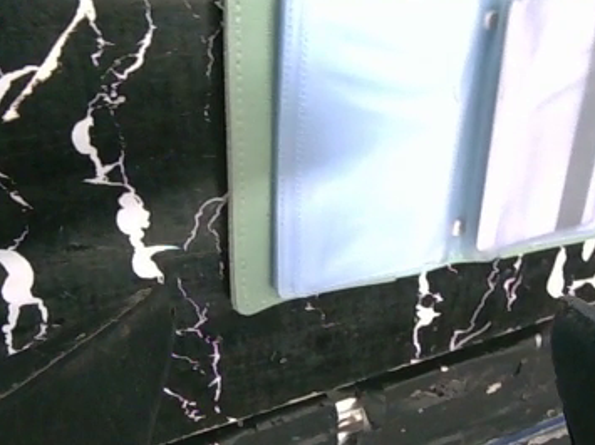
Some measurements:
[request] how much deeper in the frame is point column 580, row 4 than point column 131, row 382
Tell me briefly.
[reply] Looks like 6.3 centimetres.
[request] At what distance from the camera does the pale card located at column 563, row 117 appear? Answer in a sentence.
[reply] I'd say 21.0 centimetres.
[request] Could you figure out which of point column 208, row 9 and point column 466, row 245 is farther away? Answer in a sentence.
[reply] I think point column 466, row 245.
[request] Tell me the distance between the camera and point column 47, row 420. Answer in a sentence.
[reply] The depth is 9.6 centimetres.
[request] Depth reading at point column 346, row 91? Tell me briefly.
[reply] 18.2 centimetres, roughly.
